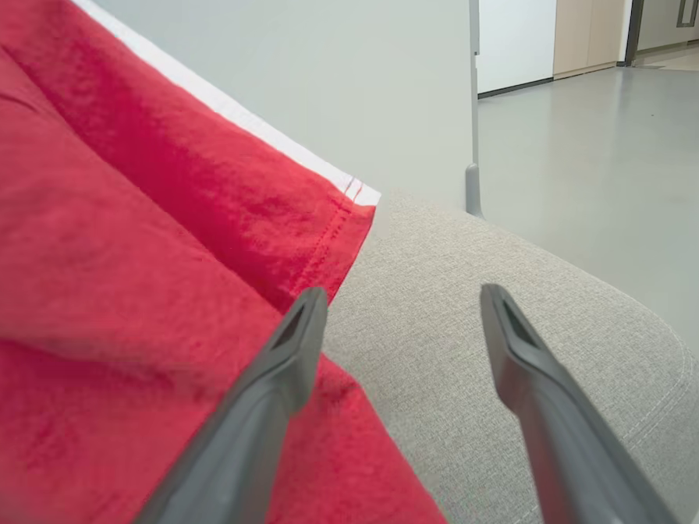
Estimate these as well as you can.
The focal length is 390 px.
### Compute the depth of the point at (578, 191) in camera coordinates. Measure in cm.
Approximately 142.8 cm.

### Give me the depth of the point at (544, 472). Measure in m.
About 0.062 m from the camera.

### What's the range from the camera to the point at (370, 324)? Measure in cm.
Looks like 31.0 cm.

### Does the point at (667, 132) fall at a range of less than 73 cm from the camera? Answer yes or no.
No.

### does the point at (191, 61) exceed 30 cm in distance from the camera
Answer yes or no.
Yes.

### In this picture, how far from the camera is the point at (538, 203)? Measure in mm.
The depth is 1388 mm.

